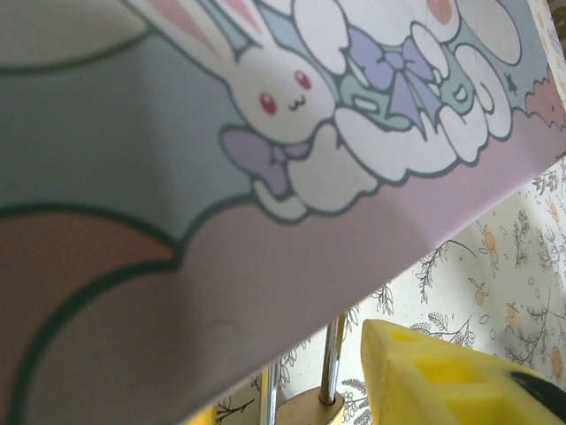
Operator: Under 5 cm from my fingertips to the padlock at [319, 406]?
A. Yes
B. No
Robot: A. Yes
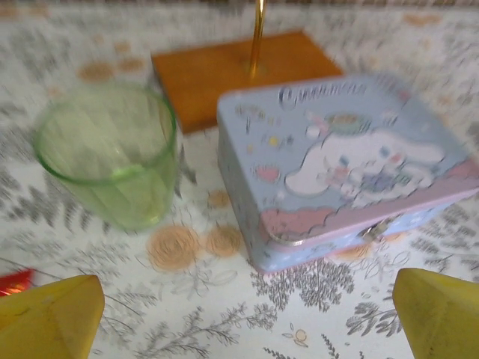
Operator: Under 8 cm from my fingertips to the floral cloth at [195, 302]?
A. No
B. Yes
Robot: A. No
